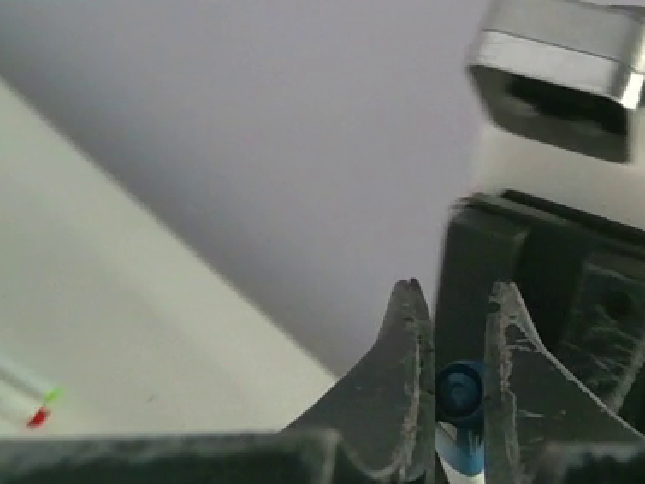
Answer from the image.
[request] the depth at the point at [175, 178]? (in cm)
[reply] 72.4 cm.
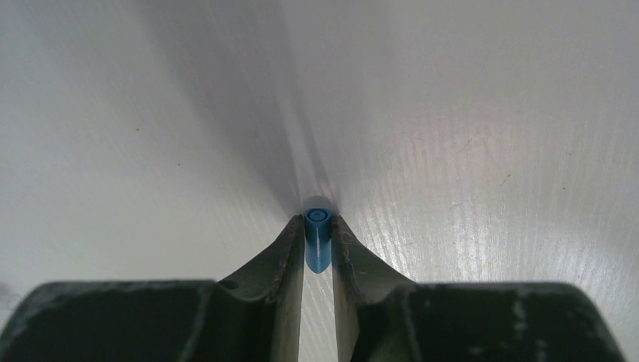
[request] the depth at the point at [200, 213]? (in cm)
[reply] 15.0 cm.
